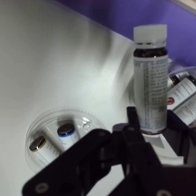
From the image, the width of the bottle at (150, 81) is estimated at 2.6 centimeters.
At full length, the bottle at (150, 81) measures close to 8.1 centimeters.
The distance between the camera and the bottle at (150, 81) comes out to 14.6 centimeters.
